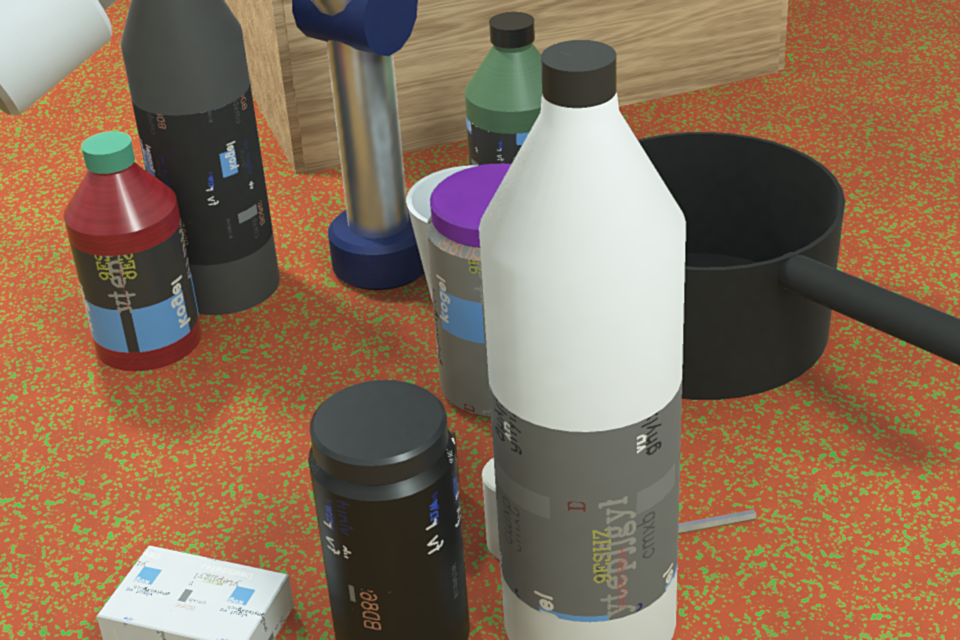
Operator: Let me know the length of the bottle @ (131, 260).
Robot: 15.4 centimetres
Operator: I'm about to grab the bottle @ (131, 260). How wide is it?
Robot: 6.8 centimetres
